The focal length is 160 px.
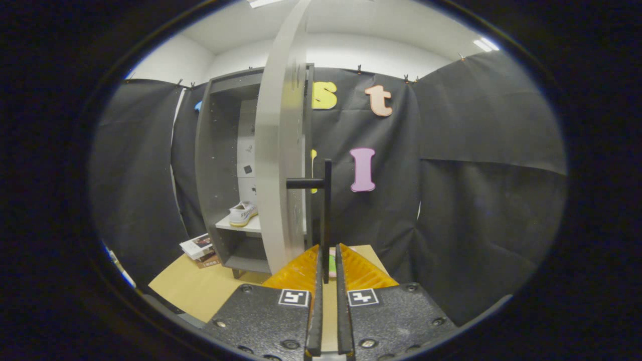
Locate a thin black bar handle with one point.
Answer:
(327, 211)

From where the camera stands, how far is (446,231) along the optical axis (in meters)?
0.748

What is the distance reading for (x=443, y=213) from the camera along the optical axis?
0.801m

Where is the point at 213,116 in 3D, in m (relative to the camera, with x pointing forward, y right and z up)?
(0.459, -0.432, 0.292)

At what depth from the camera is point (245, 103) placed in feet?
2.173

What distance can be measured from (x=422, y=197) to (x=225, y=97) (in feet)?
4.354

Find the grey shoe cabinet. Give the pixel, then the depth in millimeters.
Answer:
(217, 165), 551 millimeters

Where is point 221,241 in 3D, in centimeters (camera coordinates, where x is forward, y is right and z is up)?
(53.1, -43.7, -28.8)

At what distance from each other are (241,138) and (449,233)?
1331 millimetres

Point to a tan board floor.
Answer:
(200, 288)

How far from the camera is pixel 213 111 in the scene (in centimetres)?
44.5

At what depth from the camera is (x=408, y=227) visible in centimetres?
105.5

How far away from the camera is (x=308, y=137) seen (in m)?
0.438

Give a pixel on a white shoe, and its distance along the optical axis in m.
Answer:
[243, 214], 0.527 m

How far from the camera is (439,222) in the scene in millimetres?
825

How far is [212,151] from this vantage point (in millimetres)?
503

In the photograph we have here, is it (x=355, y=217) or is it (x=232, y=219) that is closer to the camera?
(x=232, y=219)

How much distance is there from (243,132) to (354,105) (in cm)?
71.2

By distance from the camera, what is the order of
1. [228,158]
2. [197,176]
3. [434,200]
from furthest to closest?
[434,200] → [228,158] → [197,176]

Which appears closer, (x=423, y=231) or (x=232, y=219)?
(x=232, y=219)

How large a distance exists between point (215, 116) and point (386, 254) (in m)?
1.484
